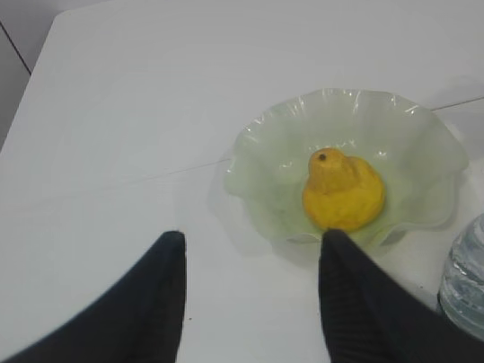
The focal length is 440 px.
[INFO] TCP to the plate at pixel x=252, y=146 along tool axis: 13.3 inches.
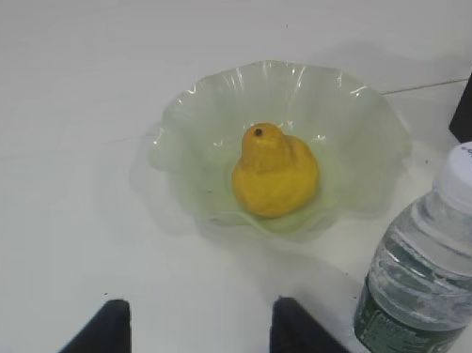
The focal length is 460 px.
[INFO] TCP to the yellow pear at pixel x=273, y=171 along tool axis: 10.0 inches.
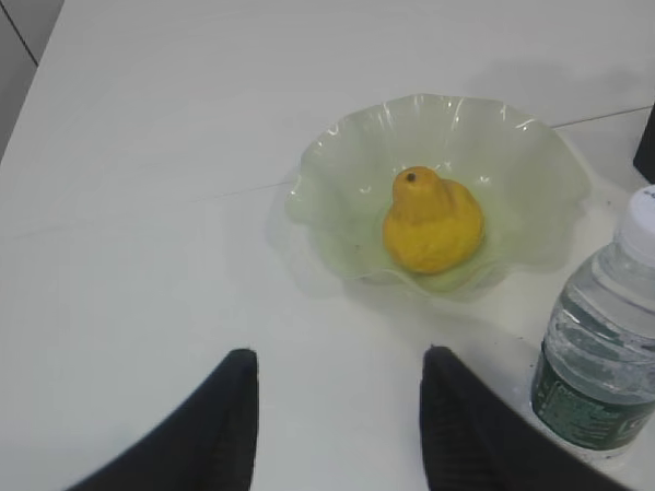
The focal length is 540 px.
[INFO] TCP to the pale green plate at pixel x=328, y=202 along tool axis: 13.0 inches.
